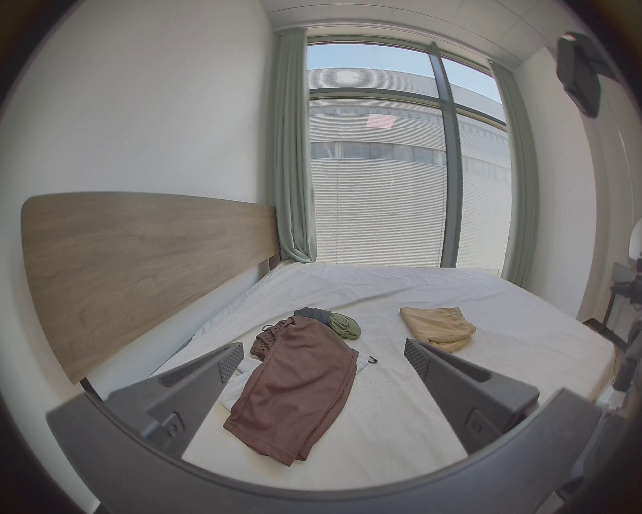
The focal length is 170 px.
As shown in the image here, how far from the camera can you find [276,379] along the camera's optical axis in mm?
334

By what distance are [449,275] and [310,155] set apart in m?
1.498

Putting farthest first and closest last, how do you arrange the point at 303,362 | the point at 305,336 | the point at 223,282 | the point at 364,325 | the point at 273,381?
the point at 223,282
the point at 364,325
the point at 305,336
the point at 303,362
the point at 273,381

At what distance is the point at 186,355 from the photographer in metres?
0.390

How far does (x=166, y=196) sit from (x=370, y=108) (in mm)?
1788

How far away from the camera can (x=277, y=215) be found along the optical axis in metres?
1.358

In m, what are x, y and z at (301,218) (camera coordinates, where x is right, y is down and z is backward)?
(-0.156, -0.316, -1.401)

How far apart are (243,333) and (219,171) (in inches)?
30.59

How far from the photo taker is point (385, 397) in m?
0.328

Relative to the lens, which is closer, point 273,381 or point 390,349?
point 273,381

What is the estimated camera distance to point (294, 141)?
49.06 inches

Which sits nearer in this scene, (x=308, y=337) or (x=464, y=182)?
(x=308, y=337)

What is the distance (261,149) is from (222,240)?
2.976ft

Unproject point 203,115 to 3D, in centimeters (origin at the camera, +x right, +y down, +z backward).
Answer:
(-53.6, -65.1, -55.9)

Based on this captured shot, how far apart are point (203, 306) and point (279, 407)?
1.860 ft

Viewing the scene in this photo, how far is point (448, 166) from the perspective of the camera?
1329 millimetres

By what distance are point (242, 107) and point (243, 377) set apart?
140.5 centimetres

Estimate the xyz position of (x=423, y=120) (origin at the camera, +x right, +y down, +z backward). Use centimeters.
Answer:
(102.1, -134.9, -127.2)

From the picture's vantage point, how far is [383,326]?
610 mm

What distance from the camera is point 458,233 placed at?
1.351 meters

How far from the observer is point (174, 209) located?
1.545ft

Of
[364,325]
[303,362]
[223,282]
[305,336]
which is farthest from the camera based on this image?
[223,282]

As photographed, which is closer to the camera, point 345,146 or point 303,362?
point 303,362
